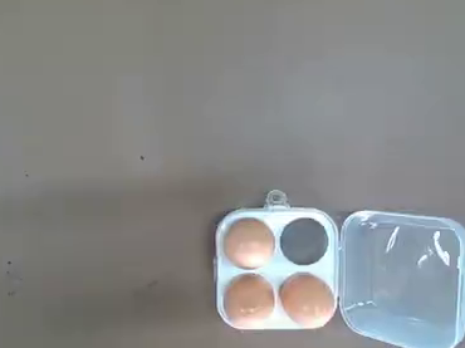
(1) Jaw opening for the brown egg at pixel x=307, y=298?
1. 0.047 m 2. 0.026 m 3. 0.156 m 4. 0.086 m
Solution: 1
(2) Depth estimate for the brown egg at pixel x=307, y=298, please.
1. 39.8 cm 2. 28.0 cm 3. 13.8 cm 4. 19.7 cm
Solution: 1
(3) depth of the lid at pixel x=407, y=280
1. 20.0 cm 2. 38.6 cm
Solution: 2
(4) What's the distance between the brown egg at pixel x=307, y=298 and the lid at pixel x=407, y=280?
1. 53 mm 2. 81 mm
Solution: 2
